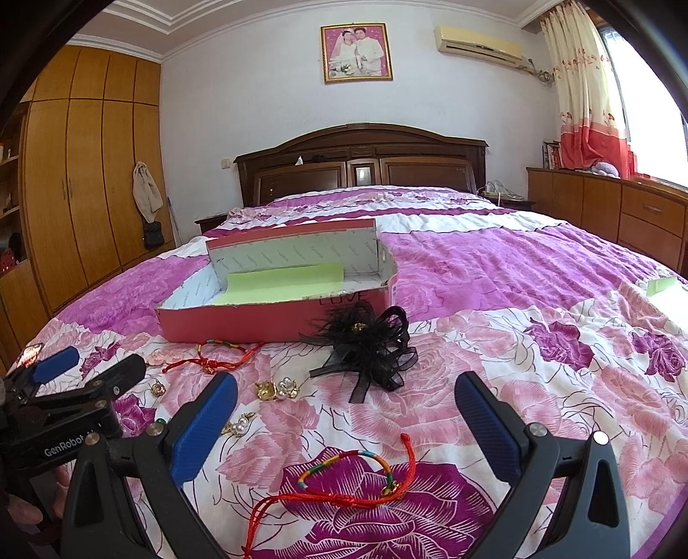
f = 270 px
Operator: distance from camera to the spot at (511, 291)? Round it.
Robot: Maybe 12 in.
Operator: Can you see whether the spot at (336, 238) or the spot at (296, 396) is farther from the camera?
Robot: That's the spot at (336, 238).
Operator: Find which of the spot at (259, 377) and the spot at (549, 275) lies farther from the camera.
Robot: That's the spot at (549, 275).
Operator: What's the extra depth of the spot at (455, 169) beyond the spot at (322, 336)? Round it.
Robot: Depth difference is 59 in.
Operator: Any idea how far the spot at (296, 396) is from the spot at (259, 377)? Round it.
Robot: ~2 in
